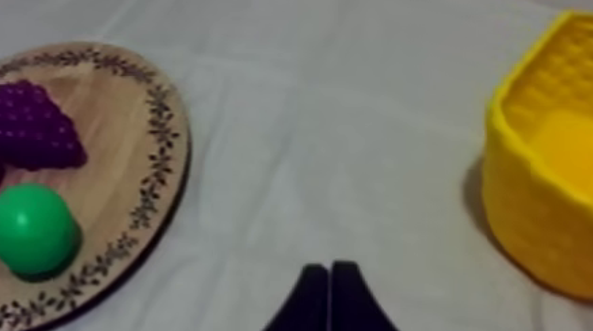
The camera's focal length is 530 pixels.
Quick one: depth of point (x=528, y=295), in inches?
13.2 inches
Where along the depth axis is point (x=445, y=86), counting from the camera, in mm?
461 millimeters
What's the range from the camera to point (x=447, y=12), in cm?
53.3 centimeters
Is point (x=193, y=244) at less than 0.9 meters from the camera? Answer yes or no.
yes
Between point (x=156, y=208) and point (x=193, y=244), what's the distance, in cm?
3.7 centimeters
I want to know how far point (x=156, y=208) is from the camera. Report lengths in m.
0.365 meters
